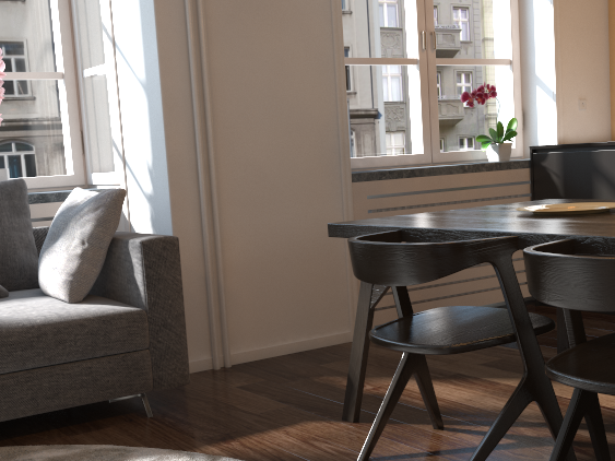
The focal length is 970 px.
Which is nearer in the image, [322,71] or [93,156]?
[322,71]

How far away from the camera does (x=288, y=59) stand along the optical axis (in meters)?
4.44

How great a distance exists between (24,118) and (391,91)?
69.2 ft

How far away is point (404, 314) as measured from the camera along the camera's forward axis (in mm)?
2970

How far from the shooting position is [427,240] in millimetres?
2851

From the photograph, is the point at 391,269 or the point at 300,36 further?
the point at 300,36

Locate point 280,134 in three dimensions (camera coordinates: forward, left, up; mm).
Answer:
(4422, 122, 433)

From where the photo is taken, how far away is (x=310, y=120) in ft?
14.8

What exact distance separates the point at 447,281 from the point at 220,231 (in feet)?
4.48

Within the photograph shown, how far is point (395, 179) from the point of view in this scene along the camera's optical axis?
4.78m

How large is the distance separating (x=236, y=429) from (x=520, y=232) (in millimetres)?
1284

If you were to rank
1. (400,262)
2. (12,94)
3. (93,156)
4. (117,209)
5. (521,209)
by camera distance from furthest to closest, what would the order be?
(12,94)
(93,156)
(117,209)
(521,209)
(400,262)

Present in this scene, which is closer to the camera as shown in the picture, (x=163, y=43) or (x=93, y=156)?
(x=163, y=43)

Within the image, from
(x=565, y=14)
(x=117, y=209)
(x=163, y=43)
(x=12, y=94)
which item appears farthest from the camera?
(x=12, y=94)

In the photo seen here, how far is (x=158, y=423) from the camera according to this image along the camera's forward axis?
3426 millimetres

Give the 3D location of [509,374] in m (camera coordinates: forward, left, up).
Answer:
(3.80, -0.81, -0.57)

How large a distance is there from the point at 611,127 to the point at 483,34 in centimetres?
5615

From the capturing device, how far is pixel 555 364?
2.25 meters

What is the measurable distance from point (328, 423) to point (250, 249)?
1.27 m

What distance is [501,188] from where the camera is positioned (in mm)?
5179

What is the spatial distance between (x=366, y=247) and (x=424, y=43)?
2750 millimetres

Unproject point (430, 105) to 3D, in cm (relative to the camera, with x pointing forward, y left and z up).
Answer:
(520, -66, 67)

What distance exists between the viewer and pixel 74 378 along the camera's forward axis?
333 centimetres
